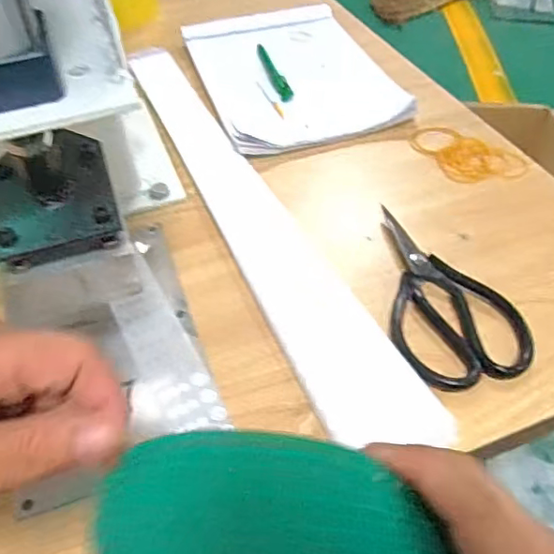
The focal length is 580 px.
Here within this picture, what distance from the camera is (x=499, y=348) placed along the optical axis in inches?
16.87

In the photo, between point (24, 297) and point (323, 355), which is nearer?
point (24, 297)

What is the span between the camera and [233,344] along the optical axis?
1.448ft

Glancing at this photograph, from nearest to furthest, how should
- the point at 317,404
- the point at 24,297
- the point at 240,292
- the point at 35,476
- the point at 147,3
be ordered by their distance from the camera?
the point at 35,476 → the point at 24,297 → the point at 317,404 → the point at 240,292 → the point at 147,3

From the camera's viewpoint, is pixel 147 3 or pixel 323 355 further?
pixel 147 3

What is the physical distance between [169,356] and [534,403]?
0.26 metres

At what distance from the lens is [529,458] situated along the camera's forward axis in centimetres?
120.8

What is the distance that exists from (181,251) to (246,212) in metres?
0.07

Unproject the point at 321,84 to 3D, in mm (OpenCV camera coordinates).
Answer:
(54, -234, 696)

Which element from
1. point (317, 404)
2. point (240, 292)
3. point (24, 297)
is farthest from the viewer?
point (240, 292)

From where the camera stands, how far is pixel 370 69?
2.310 ft

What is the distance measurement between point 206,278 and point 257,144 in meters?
0.19

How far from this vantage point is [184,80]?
70.8cm

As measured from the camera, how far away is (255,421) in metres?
0.40

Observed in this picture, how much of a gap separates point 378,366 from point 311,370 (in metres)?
0.05

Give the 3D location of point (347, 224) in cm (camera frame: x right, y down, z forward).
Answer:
(6.4, -4.8, 52.9)

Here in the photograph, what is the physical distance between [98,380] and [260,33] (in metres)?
0.70

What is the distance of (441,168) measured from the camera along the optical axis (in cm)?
58.8

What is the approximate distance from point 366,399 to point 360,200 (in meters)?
0.22

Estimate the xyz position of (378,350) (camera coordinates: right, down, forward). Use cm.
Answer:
(7.4, 5.4, 42.7)

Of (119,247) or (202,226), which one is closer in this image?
(119,247)

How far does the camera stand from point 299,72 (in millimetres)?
719

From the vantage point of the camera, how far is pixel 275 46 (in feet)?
2.52
